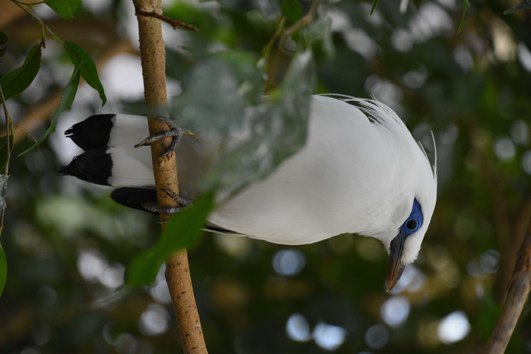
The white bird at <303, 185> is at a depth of 33.7 cm.
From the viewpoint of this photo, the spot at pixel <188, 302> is 31.8 cm away.
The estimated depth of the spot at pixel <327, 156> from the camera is 33.2 cm.
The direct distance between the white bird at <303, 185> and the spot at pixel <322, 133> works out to 2.9 cm.
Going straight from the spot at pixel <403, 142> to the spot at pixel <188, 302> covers 15.2 cm.
